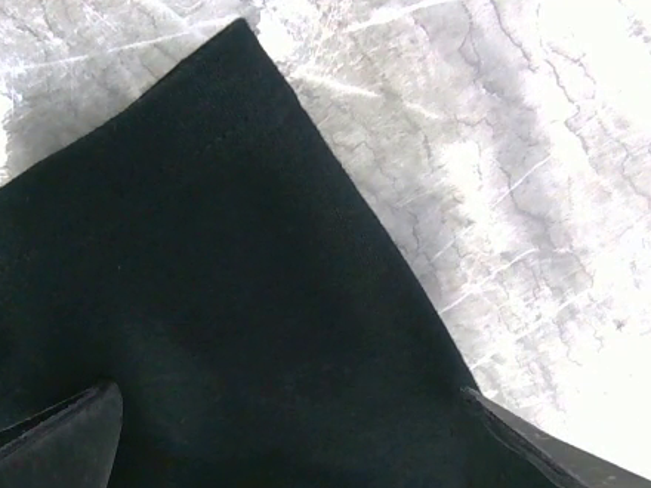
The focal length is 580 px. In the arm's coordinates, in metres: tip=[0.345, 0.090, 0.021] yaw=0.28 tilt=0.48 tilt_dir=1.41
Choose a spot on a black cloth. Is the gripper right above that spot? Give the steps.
Black cloth: at (194, 259)
Spot straight below the gripper: (277, 384)
Offset right in the picture ≈ -0.020 m
Offset up in the picture ≈ 0.037 m
Picture right, in the arm's axes = (cos(yaw), sin(yaw)) = (cos(0.28), sin(0.28)) = (0.961, 0.276)
Picture up, in the arm's axes = (-sin(yaw), cos(yaw)) = (-0.276, 0.961)
Move = offset right × picture right + offset up × picture up = -0.020 × (0.961, 0.276) + 0.037 × (-0.276, 0.961) = (-0.029, 0.030) m
Goal = tip + move = (0.345, 0.090) + (-0.029, 0.030) = (0.316, 0.120) m
Length of the move = √((-0.029)² + 0.030²) = 0.042 m
Lined up (within 0.02 m)? 0.042 ≥ 0.02, so no
